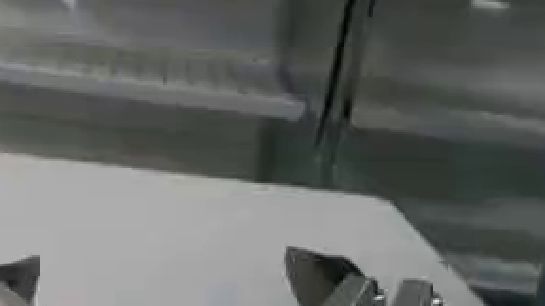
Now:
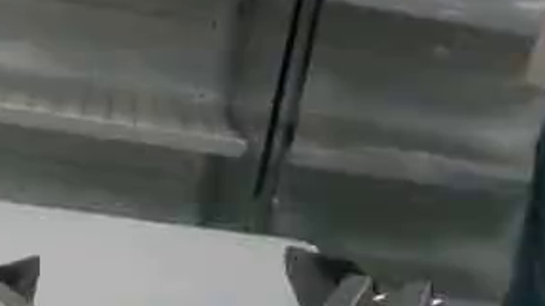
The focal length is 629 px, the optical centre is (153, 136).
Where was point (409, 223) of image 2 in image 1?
[472, 185]
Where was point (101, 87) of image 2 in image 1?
[155, 54]
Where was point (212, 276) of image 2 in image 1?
[287, 231]
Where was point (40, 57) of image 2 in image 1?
[94, 25]
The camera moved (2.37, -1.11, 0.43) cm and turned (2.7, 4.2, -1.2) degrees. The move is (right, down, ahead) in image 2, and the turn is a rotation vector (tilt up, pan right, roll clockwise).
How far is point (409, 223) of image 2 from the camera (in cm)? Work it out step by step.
Same point in image 1: (472, 185)
Lens distortion: small
Corrected for the turn = (472, 185) rotated by (-2.7, -4.2, 1.2) degrees = (416, 219)
Shift in x = 416 - 409 = 7 px, too small to triangulate
Estimated depth: about 172.4 cm
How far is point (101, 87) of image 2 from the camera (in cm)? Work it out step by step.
Same point in image 1: (155, 54)
Lens distortion: small
Corrected for the turn = (155, 54) rotated by (-2.7, -4.2, 1.2) degrees = (110, 83)
Shift in x = 110 - 101 = 9 px, too small to triangulate
Estimated depth: about 163.7 cm
